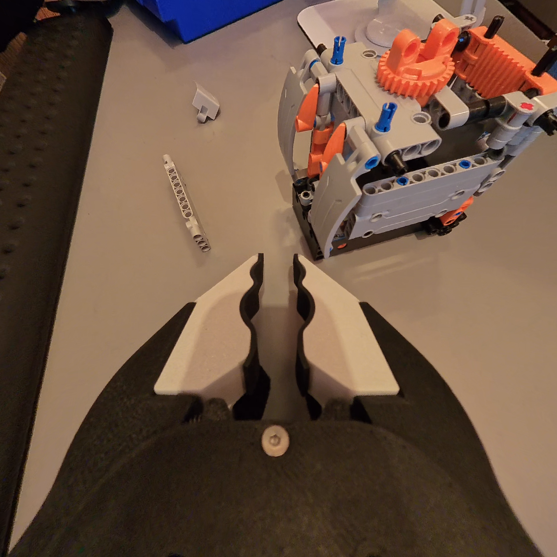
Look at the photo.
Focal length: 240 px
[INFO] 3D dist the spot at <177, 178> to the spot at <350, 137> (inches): 5.7
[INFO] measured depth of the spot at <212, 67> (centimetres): 28.3
